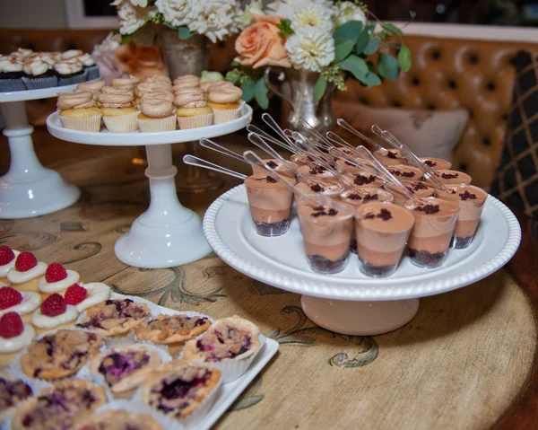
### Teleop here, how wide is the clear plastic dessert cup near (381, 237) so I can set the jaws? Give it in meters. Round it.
Approximately 0.05 meters

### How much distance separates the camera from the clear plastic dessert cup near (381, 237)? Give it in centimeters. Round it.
Approximately 73 centimeters

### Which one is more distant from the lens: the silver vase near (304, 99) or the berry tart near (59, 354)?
The silver vase

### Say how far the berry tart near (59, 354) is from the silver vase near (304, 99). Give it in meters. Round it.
Approximately 0.57 meters

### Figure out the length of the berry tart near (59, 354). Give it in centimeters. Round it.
Approximately 8 centimeters

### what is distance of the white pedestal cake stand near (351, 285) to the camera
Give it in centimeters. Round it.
Approximately 72 centimeters

